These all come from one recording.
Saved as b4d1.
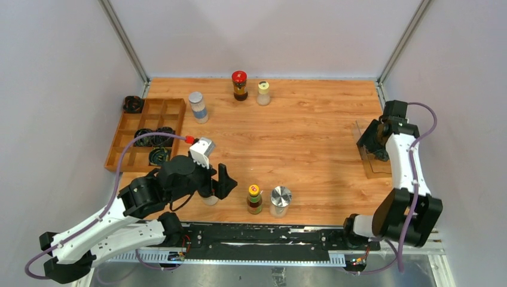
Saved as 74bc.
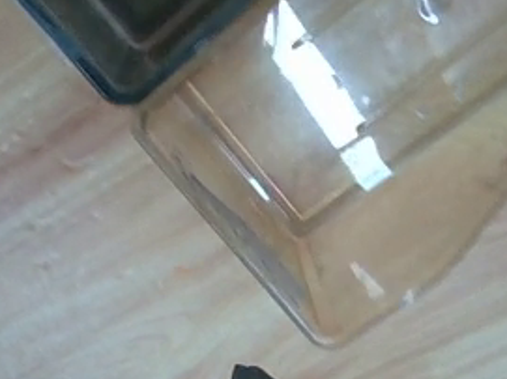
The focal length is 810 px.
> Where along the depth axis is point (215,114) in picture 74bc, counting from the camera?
0.256m.
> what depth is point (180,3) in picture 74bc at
0.245m.
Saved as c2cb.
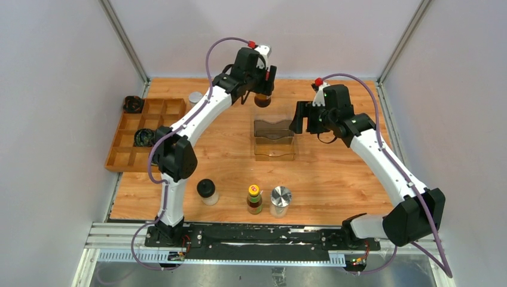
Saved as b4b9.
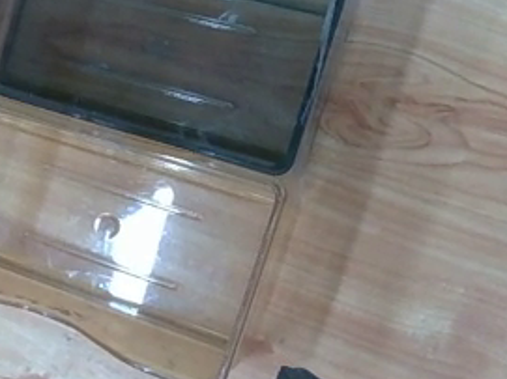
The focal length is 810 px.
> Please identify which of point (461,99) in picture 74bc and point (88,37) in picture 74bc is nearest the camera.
Point (88,37) in picture 74bc.
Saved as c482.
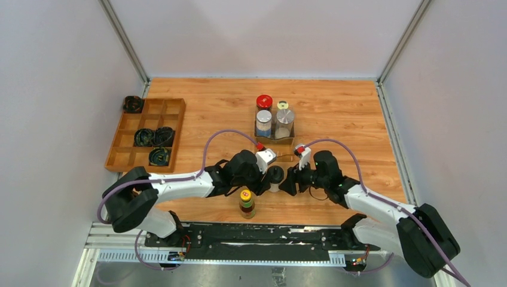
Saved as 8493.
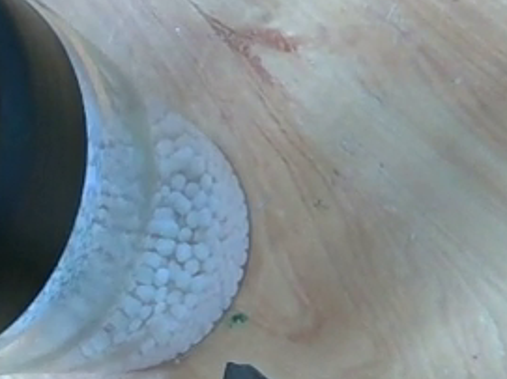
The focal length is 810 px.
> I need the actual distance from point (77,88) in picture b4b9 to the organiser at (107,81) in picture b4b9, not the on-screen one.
0.015m.
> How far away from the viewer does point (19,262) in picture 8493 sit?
0.096m.
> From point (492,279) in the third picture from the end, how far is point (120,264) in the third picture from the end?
0.153m.
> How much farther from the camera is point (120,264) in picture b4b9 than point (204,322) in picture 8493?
0.180m.
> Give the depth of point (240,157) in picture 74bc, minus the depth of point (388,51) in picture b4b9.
-0.082m.
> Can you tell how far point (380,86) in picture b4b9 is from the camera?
0.342m.
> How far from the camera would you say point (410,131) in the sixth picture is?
0.186m.
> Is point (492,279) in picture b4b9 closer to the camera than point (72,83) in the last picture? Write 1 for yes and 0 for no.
0
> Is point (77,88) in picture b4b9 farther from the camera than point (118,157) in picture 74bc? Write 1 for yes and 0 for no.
1
